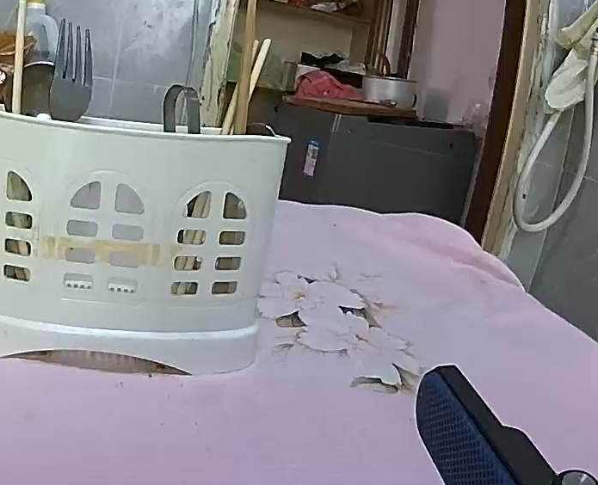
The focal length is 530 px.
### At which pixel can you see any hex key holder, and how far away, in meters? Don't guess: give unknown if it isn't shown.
unknown

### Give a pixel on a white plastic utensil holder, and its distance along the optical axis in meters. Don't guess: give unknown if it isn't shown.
(105, 242), 0.241 meters

